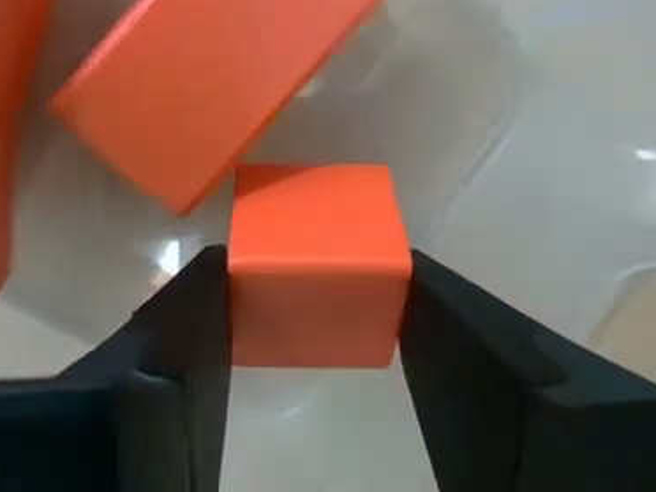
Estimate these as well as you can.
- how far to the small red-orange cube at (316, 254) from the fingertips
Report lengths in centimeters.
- Approximately 2.1 cm
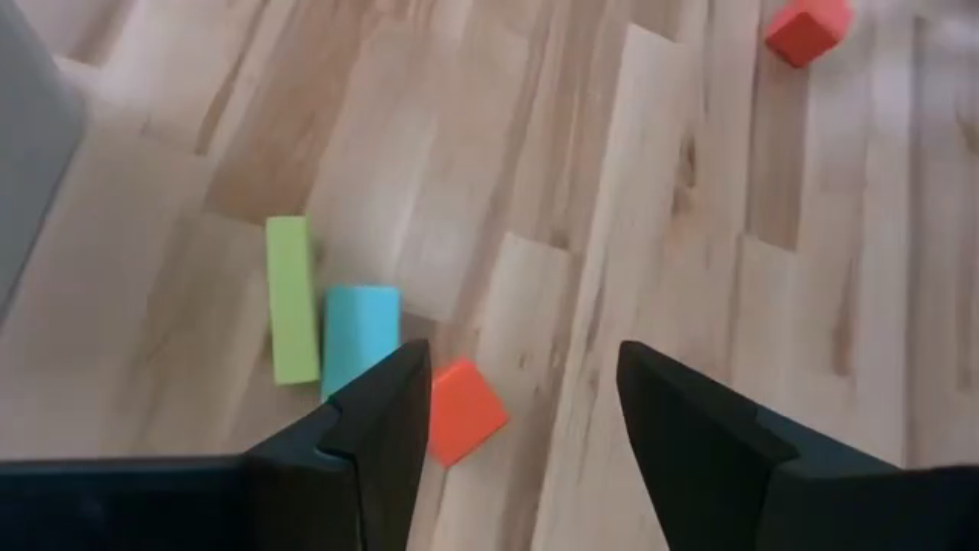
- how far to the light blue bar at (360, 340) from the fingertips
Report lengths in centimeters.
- Approximately 10.8 cm
